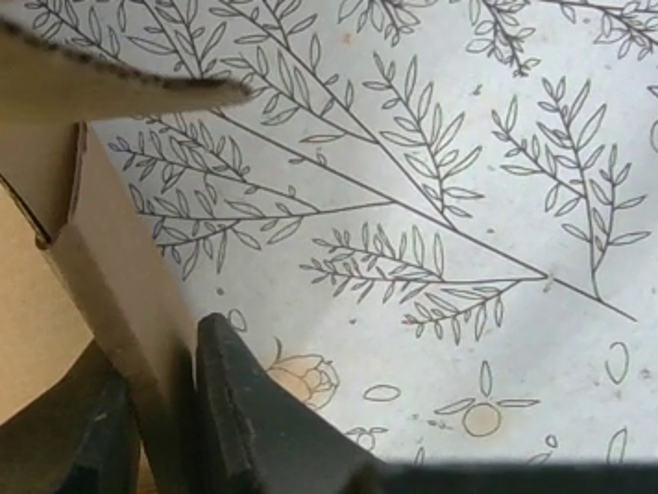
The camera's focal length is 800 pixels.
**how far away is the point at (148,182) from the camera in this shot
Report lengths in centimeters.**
17.1 centimeters

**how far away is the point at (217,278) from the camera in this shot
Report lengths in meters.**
0.181 meters

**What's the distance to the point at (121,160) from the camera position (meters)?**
0.168 meters

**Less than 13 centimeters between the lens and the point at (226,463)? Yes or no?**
yes

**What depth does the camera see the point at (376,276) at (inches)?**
7.3 inches

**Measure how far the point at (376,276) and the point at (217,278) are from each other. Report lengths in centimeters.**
3.6 centimeters

